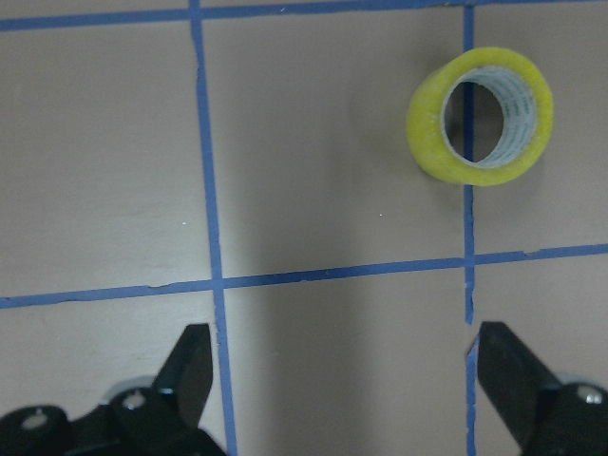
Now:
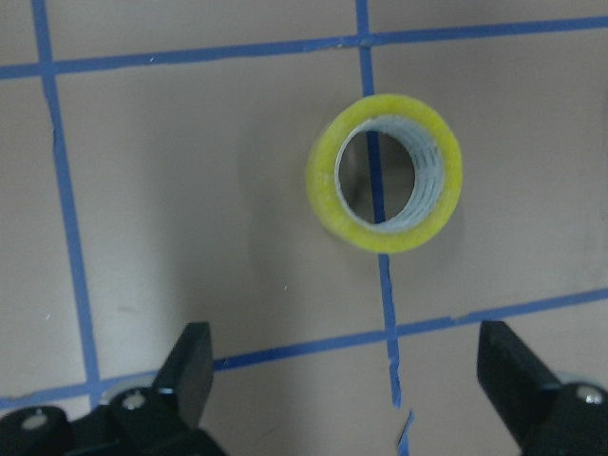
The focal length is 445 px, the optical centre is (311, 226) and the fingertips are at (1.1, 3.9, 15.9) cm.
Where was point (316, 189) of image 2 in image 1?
[424, 126]
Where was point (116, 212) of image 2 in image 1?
[244, 139]
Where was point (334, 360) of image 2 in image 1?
[417, 280]
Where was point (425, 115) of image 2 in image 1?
[524, 67]
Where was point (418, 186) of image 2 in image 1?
[507, 133]
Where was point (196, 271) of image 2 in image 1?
[305, 195]
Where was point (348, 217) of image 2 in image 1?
[449, 152]
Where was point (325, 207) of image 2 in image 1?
[429, 143]
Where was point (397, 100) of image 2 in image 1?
[501, 52]
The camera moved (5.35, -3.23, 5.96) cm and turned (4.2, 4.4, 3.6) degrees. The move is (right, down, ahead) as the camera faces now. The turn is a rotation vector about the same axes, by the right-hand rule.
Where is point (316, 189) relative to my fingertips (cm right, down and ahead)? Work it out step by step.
Same point in image 1: (424, 126)
Lens distortion: small
Without the rotation = (424, 126) rotated by (-4.2, -4.4, -3.6) degrees = (382, 155)
Disparity in x = 382 − 316 = 66 px
Pixels from centre = 382 − 311 = 71 px
Depth = (focal length × move right − pixels from centre × move ahead) / disparity = (445 × 5.35 − 71 × 5.96) / 66 = (2380.75 − 423.16) / 66 = 1957.59 / 66 = 29.7 cm
Right of the camera = (x − centre x) × depth / focal length = (316 − 311) × 29.7 / 445 = 0.3 cm
Down from the camera = (y − centre y) × depth / focal length = (189 − 226) × 29.7 / 445 = -2.5 cm
From the fingertips = (right, down, depth) − fingertips = (0.3, -2.5, 29.7) − (1.1, 3.9, 15.9) = (-0.8, -6.4, 13.8) cm
Between the fingers? no
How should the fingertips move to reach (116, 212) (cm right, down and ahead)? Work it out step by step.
Same point in image 1: (244, 139)
Lens distortion: small
Without the rotation = (244, 139) rotated by (-4.2, -4.4, -3.6) degrees = (205, 177)
Disparity in x = 205 − 116 = 89 px
Pixels from centre = 205 − 311 = -106 px
Depth = (focal length × move right − pixels from centre × move ahead) / disparity = (445 × 5.35 − (-106) × 5.96) / 89 = (2380.75 − (-631.76)) / 89 = 3012.51 / 89 = 33.8 cm
Right of the camera = (x − centre x) × depth / focal length = (116 − 311) × 33.8 / 445 = -14.8 cm
Down from the camera = (y − centre y) × depth / focal length = (212 − 226) × 33.8 / 445 = -1.1 cm
From the fingertips = (right, down, depth) − fingertips = (-14.8, -1.1, 33.8) − (1.1, 3.9, 15.9) = (-15.9, -5.0, 17.9) cm
Between the fingers? no
